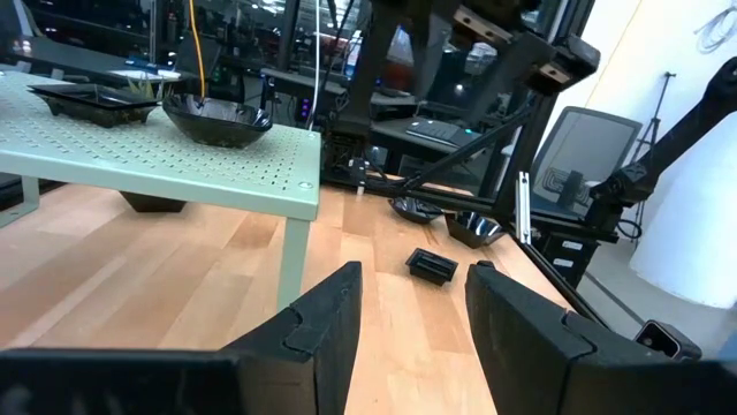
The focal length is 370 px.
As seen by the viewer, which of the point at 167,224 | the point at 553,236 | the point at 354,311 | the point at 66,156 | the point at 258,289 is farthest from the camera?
the point at 553,236

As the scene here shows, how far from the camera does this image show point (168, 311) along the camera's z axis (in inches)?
12.71

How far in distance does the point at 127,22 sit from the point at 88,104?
249.1 cm

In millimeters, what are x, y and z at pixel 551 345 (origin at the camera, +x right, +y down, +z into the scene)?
(30, 22, 61)

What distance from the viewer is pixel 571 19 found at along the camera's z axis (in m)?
0.609

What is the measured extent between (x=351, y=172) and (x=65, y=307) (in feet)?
1.778

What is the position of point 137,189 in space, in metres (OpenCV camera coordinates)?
(-0.136, -0.013, 0.215)

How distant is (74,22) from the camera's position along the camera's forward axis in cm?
214.5

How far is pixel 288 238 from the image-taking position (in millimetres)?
249

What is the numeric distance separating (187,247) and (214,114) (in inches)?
6.93

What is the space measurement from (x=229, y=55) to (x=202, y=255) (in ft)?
6.670

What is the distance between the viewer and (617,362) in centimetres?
5.3

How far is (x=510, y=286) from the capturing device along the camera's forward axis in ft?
0.280

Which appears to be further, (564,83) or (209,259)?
(209,259)

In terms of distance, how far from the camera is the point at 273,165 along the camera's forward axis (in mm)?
290

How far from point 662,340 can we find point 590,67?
0.294 m

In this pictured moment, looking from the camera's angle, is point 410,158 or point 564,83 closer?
point 564,83

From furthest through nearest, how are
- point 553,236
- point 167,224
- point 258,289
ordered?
point 553,236, point 167,224, point 258,289

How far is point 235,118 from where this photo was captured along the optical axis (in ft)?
1.081

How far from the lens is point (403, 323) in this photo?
1.253ft

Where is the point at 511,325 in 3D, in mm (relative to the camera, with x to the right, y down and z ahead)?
(28, 23, 75)

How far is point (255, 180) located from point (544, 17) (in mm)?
654

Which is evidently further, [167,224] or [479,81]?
[167,224]
